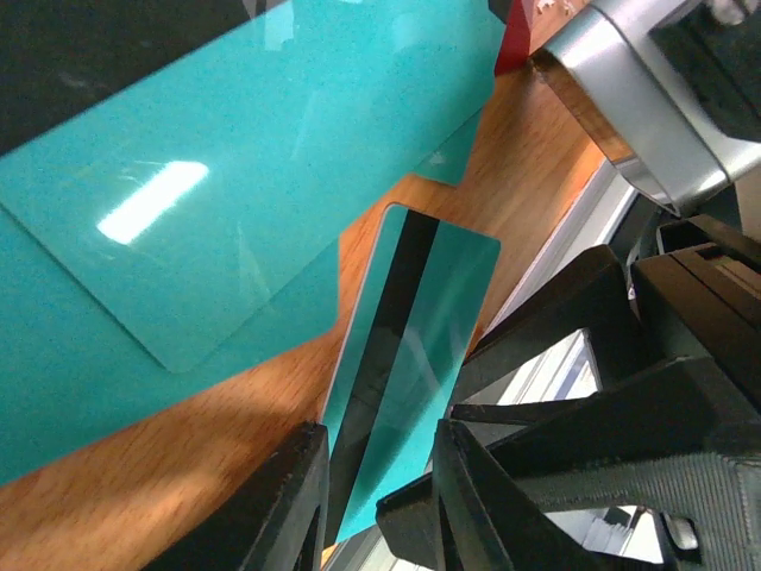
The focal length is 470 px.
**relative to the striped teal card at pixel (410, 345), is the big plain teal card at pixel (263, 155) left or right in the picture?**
Left

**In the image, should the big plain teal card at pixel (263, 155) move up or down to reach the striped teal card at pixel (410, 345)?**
Down

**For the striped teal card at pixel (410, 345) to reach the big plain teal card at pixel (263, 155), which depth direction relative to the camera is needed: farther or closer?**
Closer

